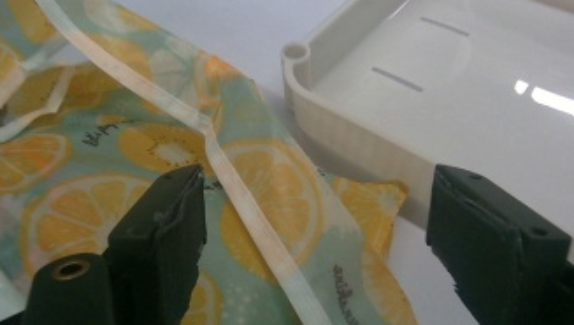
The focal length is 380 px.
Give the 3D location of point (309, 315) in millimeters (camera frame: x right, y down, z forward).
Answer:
(6, 42, 105)

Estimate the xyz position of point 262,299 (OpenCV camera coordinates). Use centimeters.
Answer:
(-0.7, 4.2, 11.6)

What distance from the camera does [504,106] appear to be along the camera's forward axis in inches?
8.72

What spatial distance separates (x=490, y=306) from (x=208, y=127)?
0.115 meters

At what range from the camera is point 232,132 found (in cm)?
14.6

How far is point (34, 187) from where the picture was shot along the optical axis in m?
0.122

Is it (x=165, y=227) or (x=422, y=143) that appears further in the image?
(x=422, y=143)

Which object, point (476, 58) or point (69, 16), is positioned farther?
point (476, 58)

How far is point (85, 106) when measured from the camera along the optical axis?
19.0cm

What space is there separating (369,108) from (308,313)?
0.487ft

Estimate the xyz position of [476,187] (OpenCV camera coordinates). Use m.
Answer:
(0.043, 0.006, 0.086)

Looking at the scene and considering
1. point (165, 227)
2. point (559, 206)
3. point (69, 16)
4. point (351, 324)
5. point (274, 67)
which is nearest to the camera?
point (165, 227)

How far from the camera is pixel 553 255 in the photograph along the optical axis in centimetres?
6.7

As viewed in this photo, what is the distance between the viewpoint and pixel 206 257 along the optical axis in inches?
4.88

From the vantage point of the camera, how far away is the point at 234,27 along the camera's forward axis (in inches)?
11.20

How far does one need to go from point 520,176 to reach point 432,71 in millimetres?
84

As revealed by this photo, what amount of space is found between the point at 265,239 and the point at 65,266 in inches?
2.51

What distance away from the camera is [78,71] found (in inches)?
7.21

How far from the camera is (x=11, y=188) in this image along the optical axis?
11.9 cm

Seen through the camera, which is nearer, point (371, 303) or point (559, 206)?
point (371, 303)

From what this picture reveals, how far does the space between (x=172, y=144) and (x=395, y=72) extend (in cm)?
14.8

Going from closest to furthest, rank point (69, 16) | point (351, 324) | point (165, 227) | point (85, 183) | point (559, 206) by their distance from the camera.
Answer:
point (165, 227)
point (351, 324)
point (85, 183)
point (69, 16)
point (559, 206)

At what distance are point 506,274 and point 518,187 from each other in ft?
0.471
